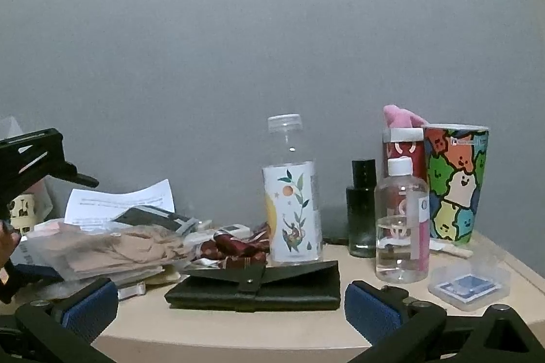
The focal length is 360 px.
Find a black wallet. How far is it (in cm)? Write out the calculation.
Pixel: (311, 285)
Opposite edges: (169, 290), (340, 285)
Span in the image = sqrt((340 - 169)**2 + (290 - 285)**2) = 171 px
True span ~ 16.2 cm
Distance from the camera = focal length * true span / span in the image = 360 * 16.2 / 171 = 34.1 cm
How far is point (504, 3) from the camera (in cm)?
46.0
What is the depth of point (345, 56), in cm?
56.8
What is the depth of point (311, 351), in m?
0.240
